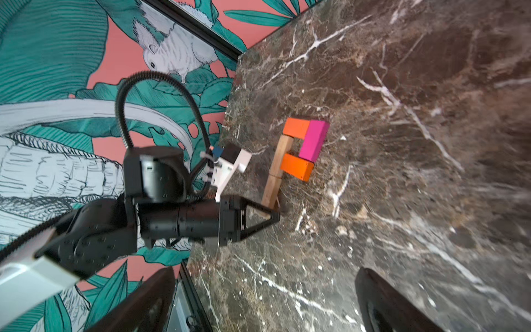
Q1. Operator check: the orange block at column 296, row 128 left or right of TCP?
A1. right

Q2. Tell me how far the end effector's fingertips are from the magenta block at column 312, row 140.
A2. approx. 23.7 centimeters

Q3. How far must you still advance to be level with the orange block at column 296, row 128?
A3. approx. 26.6 centimeters

